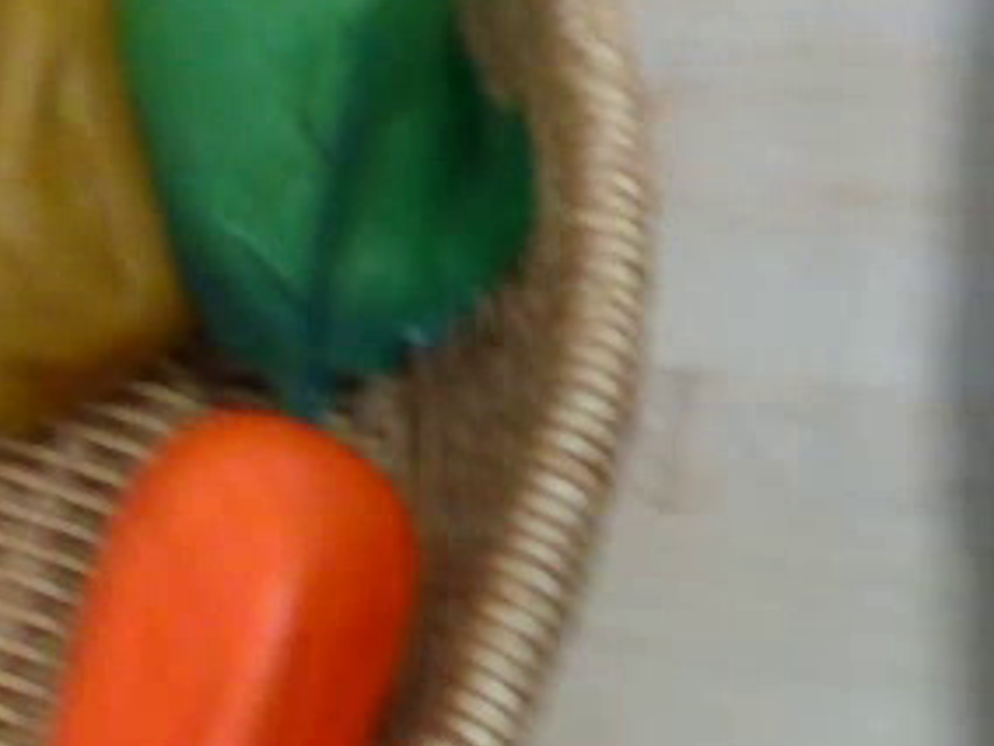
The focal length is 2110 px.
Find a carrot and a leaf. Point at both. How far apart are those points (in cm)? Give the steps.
Carrot: at (250, 593), depth: about 28.0 cm
Leaf: at (344, 180), depth: about 29.7 cm
Offset across the image: about 5.9 cm
Depth offset = 29.7 - 28.0 = 1.7 cm
Straight-line distance = sqrt(offset across the image^2 + depth offset^2) = sqrt(5.9^2 + 1.7^2) = 6.1 cm
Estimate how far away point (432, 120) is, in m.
0.306
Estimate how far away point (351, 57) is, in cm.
28.7
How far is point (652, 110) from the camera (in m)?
0.344
